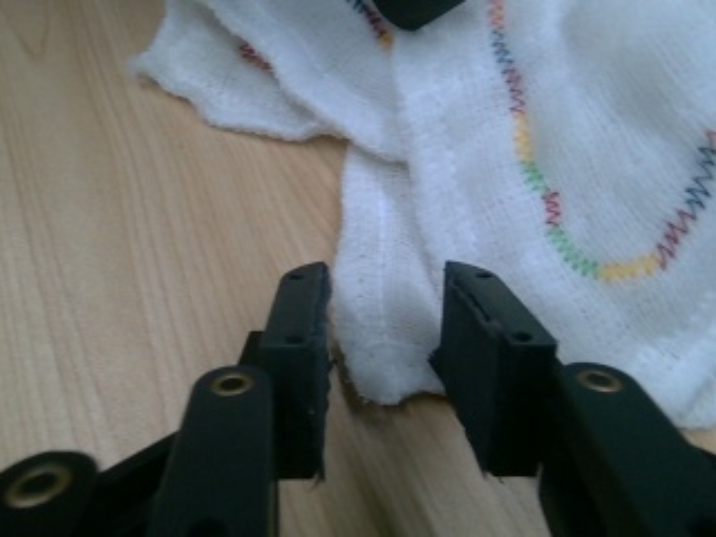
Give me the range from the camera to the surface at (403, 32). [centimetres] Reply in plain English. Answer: That's 13.1 cm.
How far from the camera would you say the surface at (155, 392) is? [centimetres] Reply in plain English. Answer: Somewhere near 10.4 cm.
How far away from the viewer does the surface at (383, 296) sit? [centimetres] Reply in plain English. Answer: Roughly 9.8 cm.
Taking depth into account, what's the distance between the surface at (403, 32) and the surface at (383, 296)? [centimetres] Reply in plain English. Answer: The distance is about 7.7 cm.
